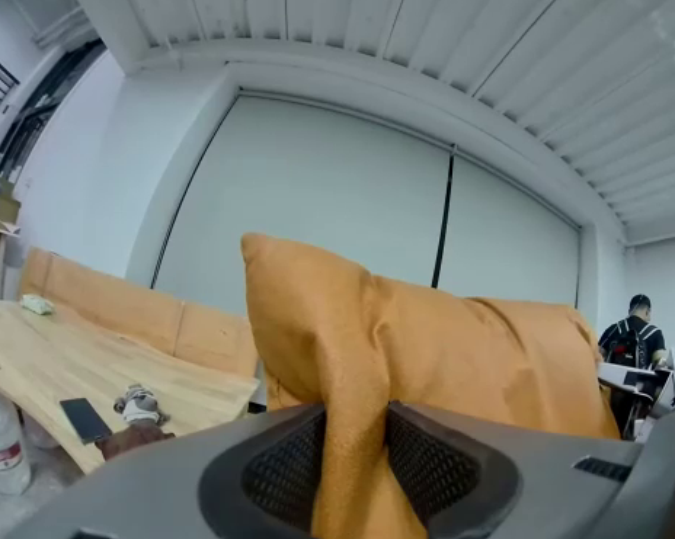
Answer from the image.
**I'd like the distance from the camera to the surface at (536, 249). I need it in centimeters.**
148.4 centimeters

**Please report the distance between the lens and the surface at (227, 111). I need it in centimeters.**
145.8 centimeters

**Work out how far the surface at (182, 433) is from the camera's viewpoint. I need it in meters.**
0.394 meters

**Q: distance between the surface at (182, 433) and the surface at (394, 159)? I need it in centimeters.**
178.7 centimeters

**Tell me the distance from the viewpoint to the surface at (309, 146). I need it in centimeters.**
144.1 centimeters

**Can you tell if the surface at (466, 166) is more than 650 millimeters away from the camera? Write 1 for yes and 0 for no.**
1

